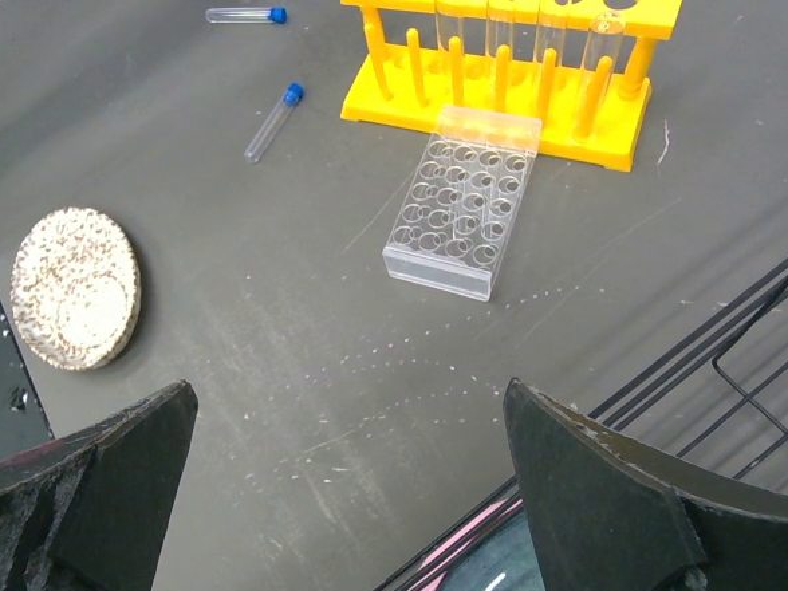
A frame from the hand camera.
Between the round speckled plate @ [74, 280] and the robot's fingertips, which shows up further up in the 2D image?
the round speckled plate @ [74, 280]
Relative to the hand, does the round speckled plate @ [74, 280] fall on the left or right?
left
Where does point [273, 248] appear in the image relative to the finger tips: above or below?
above
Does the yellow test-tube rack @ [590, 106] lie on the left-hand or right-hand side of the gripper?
right
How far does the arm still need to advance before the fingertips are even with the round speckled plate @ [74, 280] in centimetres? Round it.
24
